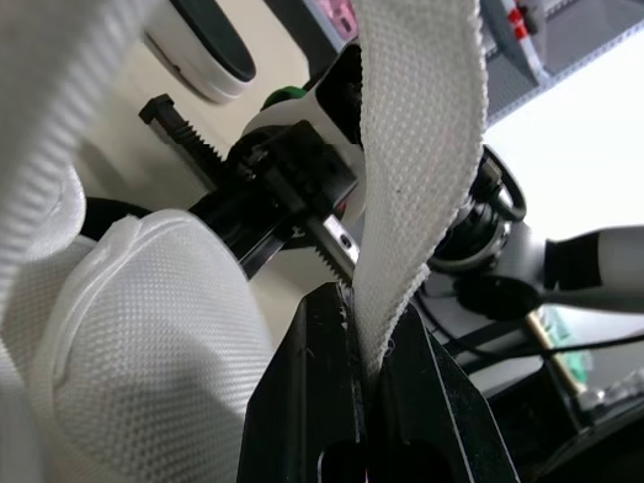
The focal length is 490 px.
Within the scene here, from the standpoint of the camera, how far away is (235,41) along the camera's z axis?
351 millimetres

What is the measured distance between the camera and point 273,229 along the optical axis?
0.182 metres

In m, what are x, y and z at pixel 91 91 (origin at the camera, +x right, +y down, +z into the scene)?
(-0.029, -0.019, 0.060)

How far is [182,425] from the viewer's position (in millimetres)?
82

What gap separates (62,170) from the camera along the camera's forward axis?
6.3 centimetres

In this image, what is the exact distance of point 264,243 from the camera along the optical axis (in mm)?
180

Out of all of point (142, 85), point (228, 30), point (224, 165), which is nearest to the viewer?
point (224, 165)

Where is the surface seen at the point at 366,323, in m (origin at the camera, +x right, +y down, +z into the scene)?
(0.006, 0.012, 0.070)

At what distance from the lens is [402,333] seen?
0.068m

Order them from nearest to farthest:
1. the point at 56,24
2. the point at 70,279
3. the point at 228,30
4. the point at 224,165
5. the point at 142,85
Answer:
the point at 56,24 < the point at 70,279 < the point at 224,165 < the point at 142,85 < the point at 228,30

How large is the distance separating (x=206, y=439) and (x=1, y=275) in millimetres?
44

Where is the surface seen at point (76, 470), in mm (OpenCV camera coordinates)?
(-36, 33, 68)

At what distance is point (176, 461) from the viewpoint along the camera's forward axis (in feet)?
0.252

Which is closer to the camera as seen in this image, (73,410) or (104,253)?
(73,410)

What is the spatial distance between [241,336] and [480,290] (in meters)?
0.283

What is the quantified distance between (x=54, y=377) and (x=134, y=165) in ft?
0.523

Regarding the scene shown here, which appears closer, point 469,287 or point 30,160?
point 30,160

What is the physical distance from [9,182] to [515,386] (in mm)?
610

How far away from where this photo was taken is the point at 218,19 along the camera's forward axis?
1.108 feet

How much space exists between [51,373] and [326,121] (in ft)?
0.451

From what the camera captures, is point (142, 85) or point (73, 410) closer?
point (73, 410)

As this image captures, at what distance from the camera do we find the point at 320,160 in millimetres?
183

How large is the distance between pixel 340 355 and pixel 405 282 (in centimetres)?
1.3
